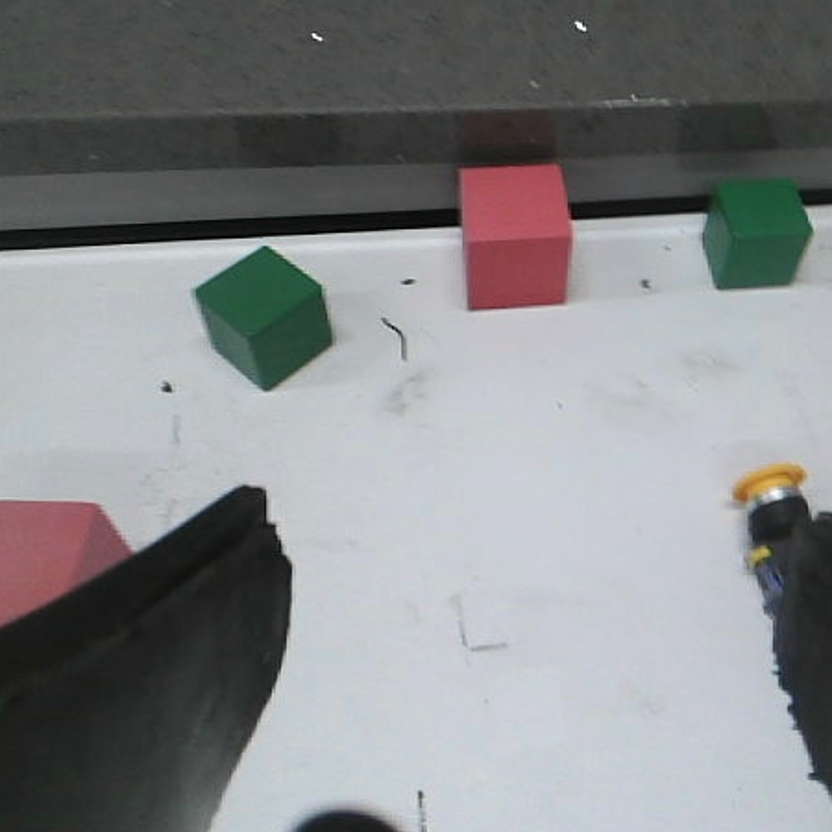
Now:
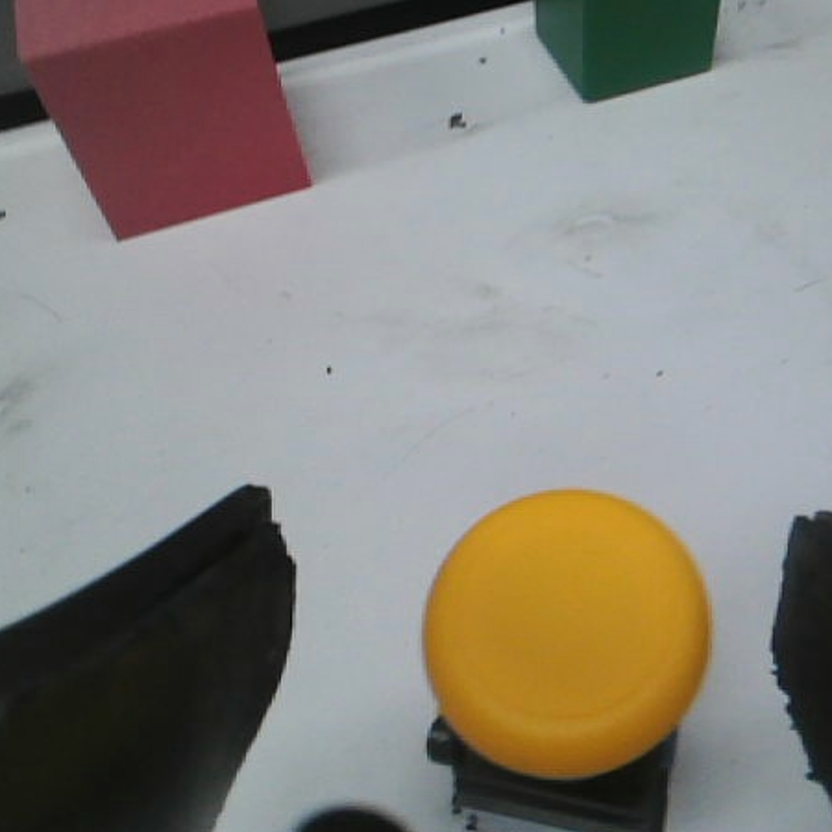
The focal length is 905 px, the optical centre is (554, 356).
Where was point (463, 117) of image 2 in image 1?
[649, 282]
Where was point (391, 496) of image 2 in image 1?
[579, 472]
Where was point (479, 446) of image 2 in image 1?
[622, 461]
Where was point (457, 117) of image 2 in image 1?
[646, 281]
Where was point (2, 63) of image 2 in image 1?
[431, 194]
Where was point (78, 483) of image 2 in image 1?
[448, 430]
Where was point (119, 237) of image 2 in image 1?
[469, 309]
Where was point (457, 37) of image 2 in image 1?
[656, 228]
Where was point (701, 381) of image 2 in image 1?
[731, 459]
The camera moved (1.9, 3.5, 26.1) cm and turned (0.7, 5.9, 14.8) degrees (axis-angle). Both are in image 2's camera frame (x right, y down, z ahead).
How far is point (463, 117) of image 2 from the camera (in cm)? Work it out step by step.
Same point in image 1: (649, 282)
Lens distortion: small
Corrected for the turn = (649, 282) rotated by (-0.7, -5.9, -14.8) degrees = (536, 284)
Parallax in y = 284 - 117 = 167 px
Pixels from centre = 284 - 356 = -72 px
Depth = (focal length · move down - pixels from centre · move ahead) / parallax = (905 · 3.5 - (-72) · 26.1) / 167 = (3167.5 - (-1879.2)) / 167 = 5046.7 / 167 = 30.2 cm
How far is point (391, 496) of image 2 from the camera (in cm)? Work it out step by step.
Same point in image 1: (579, 472)
Lens distortion: small
Corrected for the turn = (579, 472) rotated by (-0.7, -5.9, -14.8) degrees = (517, 485)
Parallax in x = 517 - 391 = 126 px
Pixels from centre = 517 - 554 = -37 px
Depth = (focal length · move right - pixels from centre · move ahead) / parallax = (905 · 1.9 - (-37) · 26.1) / 126 = (1719.5 - (-965.7)) / 126 = 2685.2 / 126 = 21.3 cm
